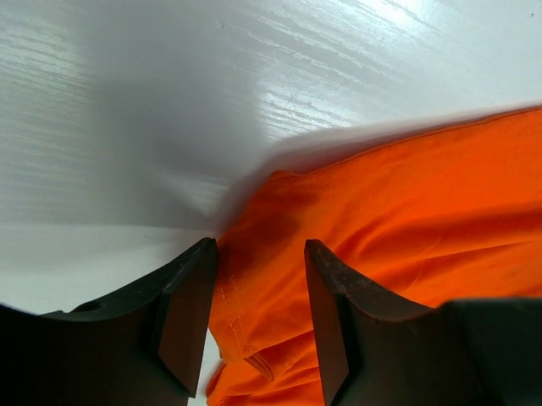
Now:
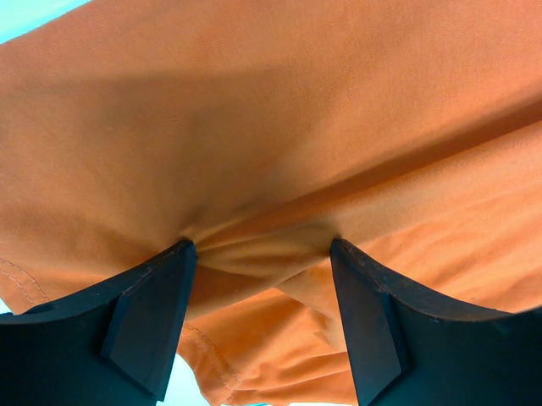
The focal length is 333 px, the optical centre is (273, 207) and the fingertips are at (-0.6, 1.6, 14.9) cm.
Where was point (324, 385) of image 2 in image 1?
[301, 392]
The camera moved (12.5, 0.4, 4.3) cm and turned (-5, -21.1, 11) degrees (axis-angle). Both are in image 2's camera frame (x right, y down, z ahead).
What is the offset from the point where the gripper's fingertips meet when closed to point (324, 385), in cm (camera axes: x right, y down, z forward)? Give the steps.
In image 1: (301, 392)
Lens distortion: small
Corrected for the turn = (301, 392) rotated by (5, 21.1, -11) degrees = (466, 354)
Parallax in x = 466 - 324 = 142 px
Pixels from centre = 466 - 273 = 193 px
Depth = (focal length * move right - pixels from centre * move ahead) / parallax = (333 * 12.5 - 193 * 4.3) / 142 = (4162.5 - 829.9) / 142 = 3332.6 / 142 = 23.5 cm
Right of the camera ~ 3.7 cm
Down from the camera ~ 12.7 cm
From the fingertips = (right, down, depth) - fingertips = (3.7, 12.7, 23.5) - (-0.6, 1.6, 14.9) = (4.3, 11.1, 8.6) cm
Would closing now pinch that exact spot? no
